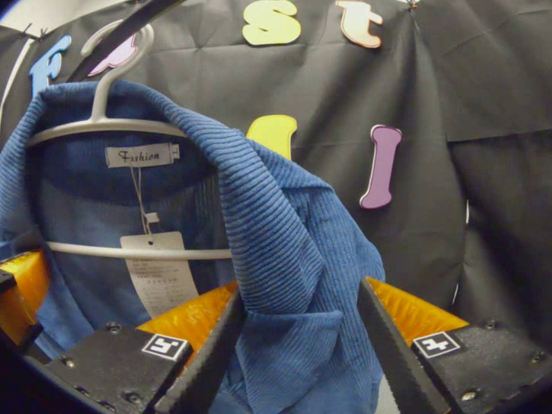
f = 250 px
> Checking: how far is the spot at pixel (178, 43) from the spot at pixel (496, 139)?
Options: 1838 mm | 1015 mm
1015 mm
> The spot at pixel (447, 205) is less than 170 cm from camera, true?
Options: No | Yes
Yes
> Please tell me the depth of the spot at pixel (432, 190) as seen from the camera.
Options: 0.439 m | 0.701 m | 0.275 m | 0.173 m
0.701 m
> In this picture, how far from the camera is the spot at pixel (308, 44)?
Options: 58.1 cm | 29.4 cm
58.1 cm
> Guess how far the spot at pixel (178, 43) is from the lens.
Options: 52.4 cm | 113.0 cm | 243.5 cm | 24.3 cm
52.4 cm
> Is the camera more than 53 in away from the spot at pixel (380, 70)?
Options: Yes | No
No
